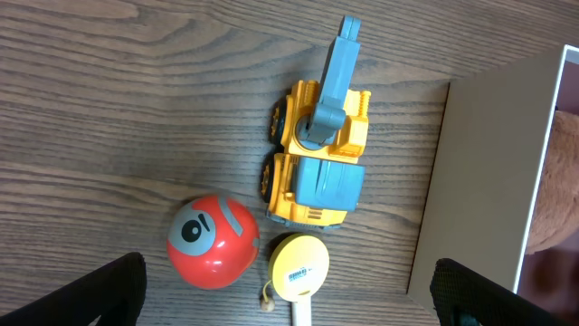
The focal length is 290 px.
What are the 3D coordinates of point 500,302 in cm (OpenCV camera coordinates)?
(4.8, 3.2, 6.6)

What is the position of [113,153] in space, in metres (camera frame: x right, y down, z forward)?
(-0.127, -0.007, 0.208)

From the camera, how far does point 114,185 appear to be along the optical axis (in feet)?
0.68

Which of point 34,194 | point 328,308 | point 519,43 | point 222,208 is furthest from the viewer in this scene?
point 519,43

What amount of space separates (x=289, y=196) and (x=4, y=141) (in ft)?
0.64

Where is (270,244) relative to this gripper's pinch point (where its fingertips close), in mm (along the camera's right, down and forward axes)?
(-15, 30, 136)

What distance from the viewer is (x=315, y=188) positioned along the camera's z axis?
0.17 metres

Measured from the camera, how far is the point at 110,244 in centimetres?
20.9

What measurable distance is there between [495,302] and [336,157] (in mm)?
129

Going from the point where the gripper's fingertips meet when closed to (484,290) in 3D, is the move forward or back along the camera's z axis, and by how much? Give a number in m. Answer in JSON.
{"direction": "back", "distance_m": 0.024}

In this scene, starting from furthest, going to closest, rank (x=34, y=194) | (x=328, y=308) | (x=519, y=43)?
(x=519, y=43) → (x=328, y=308) → (x=34, y=194)

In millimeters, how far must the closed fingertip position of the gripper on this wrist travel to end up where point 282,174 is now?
97

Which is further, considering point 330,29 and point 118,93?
point 330,29

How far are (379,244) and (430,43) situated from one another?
179 mm

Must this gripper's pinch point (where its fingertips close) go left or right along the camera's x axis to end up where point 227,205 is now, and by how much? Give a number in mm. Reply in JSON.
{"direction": "left", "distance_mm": 39}

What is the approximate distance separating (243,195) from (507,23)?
284mm

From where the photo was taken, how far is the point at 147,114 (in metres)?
0.21

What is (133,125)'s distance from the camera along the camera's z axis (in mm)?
210

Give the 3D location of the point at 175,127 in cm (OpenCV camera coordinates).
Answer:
(-8.5, -2.7, 21.5)

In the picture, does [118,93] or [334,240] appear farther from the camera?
[334,240]

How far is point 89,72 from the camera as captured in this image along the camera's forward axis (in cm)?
20.4

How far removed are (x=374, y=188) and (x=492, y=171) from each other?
0.09 meters

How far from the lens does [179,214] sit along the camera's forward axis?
18.1 cm

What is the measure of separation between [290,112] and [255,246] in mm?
89

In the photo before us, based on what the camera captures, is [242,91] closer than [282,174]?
No

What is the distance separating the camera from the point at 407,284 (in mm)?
256

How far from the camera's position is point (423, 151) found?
0.26 metres
